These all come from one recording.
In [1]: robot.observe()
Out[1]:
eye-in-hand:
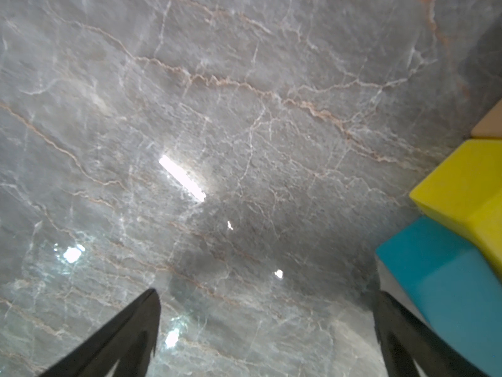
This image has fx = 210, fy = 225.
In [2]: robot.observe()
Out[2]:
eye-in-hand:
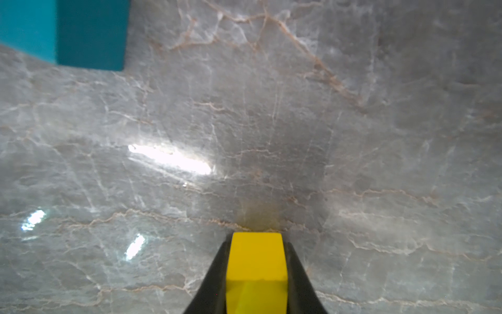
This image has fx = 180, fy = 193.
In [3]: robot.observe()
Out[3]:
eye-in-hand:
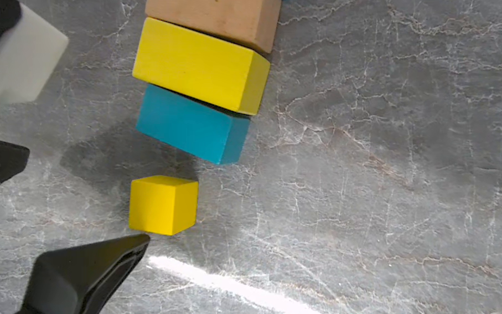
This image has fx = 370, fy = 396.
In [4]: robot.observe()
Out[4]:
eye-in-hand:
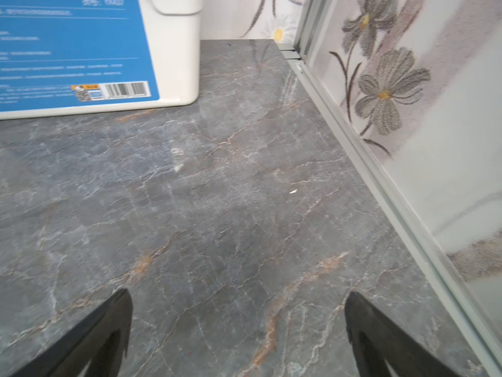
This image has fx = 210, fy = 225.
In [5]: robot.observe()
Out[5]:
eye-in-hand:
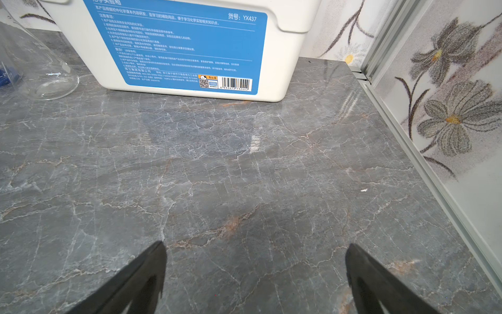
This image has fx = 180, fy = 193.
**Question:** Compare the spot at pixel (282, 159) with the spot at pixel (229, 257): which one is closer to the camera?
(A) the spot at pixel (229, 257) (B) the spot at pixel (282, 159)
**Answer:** (A)

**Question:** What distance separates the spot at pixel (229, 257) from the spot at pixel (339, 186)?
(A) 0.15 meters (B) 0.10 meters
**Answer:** (A)

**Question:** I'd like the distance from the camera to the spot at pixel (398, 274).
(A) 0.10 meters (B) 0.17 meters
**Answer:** (B)

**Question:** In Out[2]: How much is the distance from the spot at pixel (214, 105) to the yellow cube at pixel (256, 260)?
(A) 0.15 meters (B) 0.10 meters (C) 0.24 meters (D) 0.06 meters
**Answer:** (D)

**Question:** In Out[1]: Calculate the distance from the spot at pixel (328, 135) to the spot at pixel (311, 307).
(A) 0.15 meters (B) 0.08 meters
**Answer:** (B)

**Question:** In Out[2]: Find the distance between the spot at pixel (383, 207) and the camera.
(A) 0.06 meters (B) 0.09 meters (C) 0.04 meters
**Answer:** (B)

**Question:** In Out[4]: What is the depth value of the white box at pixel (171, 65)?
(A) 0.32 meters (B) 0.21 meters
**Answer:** (B)

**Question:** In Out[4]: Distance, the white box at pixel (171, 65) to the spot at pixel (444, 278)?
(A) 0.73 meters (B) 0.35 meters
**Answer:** (B)

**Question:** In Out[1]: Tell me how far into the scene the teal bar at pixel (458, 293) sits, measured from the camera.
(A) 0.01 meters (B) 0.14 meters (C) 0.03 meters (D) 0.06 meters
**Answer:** (D)

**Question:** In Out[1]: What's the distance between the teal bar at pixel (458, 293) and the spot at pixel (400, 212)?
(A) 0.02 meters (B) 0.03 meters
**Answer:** (B)

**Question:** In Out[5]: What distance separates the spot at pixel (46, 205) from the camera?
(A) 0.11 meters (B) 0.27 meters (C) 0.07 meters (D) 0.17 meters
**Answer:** (D)

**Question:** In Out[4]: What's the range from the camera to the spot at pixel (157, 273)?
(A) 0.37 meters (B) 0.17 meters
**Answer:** (B)

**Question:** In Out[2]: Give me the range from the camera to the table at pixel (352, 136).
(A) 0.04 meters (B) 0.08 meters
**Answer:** (B)

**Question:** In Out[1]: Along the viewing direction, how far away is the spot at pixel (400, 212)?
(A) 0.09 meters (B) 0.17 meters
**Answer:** (A)

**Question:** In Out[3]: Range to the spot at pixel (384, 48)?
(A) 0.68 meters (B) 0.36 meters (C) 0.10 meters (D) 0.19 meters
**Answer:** (D)

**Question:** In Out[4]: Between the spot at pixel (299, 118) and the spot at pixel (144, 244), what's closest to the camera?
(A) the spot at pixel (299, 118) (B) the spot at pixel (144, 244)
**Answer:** (B)

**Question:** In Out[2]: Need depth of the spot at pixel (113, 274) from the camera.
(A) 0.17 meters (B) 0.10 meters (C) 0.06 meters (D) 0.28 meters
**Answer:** (B)

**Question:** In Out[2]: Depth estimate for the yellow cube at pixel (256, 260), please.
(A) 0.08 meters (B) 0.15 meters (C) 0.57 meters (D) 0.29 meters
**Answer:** (A)

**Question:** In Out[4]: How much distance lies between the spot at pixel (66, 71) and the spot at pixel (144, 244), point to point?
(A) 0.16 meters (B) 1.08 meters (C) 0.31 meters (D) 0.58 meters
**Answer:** (A)

